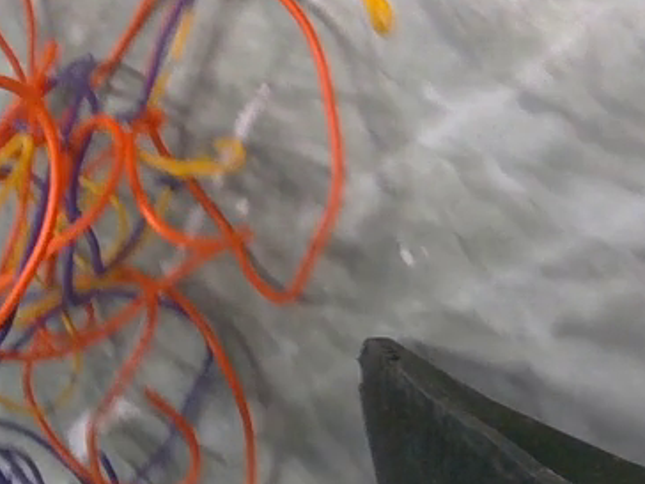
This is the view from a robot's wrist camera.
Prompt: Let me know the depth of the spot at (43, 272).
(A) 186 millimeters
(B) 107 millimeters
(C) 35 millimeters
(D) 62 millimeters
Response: A

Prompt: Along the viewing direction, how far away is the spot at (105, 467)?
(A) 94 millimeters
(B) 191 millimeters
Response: B

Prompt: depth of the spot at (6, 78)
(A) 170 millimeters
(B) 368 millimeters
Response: A

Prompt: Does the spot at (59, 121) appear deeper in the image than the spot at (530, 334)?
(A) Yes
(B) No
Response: A

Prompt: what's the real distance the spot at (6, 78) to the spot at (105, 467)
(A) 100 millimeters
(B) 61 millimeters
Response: A

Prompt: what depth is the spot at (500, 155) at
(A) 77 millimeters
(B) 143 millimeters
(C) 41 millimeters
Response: B

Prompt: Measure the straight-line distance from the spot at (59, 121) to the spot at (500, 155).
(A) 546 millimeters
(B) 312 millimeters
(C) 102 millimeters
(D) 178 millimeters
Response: C

